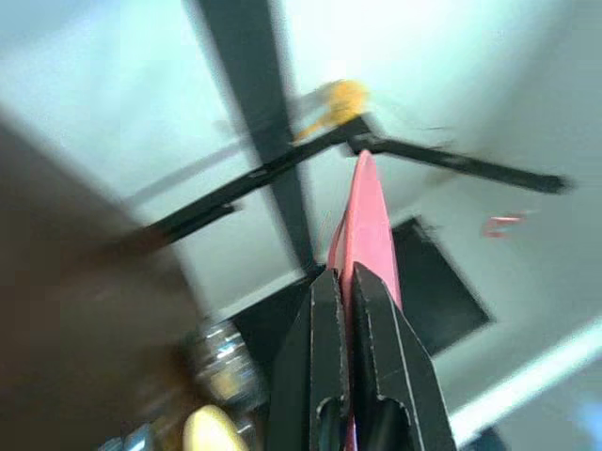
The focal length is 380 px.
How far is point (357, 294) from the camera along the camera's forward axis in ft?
0.302

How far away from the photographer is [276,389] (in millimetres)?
70

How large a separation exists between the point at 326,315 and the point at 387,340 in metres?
0.014

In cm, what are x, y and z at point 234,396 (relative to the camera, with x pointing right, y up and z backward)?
(-11.9, -29.7, -65.7)

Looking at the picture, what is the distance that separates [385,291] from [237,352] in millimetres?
648

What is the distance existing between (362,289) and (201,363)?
603 mm

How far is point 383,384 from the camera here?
0.069 m

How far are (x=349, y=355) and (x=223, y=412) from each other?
68.6 cm

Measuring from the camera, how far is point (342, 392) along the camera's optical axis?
6.7cm

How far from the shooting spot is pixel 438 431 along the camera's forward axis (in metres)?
0.063

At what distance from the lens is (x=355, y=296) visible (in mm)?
93

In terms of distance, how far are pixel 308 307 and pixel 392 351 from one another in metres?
0.021

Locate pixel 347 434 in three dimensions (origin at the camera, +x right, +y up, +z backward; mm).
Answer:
(9, -42, -76)

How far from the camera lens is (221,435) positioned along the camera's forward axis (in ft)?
1.993

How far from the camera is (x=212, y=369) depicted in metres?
0.628

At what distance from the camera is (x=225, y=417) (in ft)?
2.211

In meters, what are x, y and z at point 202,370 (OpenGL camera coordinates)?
(-0.167, -0.242, -0.627)

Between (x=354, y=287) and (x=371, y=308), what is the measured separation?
0.043 ft
